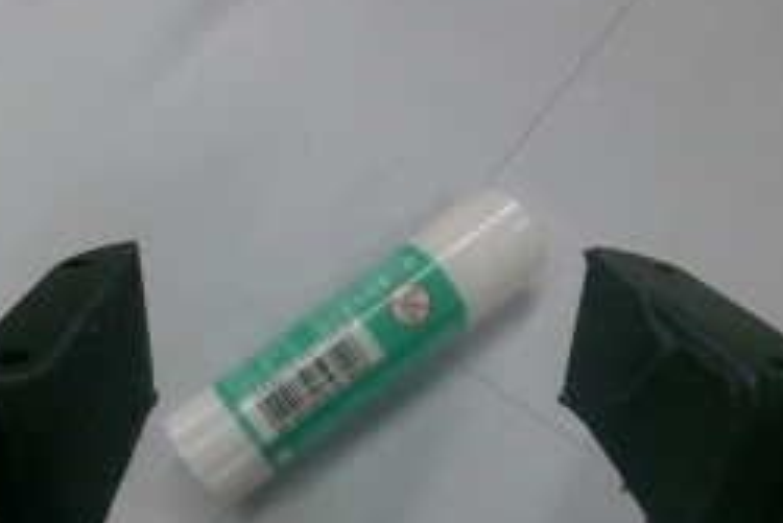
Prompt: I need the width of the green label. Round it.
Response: 1 inch

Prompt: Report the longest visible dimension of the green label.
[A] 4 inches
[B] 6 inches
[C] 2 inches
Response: C

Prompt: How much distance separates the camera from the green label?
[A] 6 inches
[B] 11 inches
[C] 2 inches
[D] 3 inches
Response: A

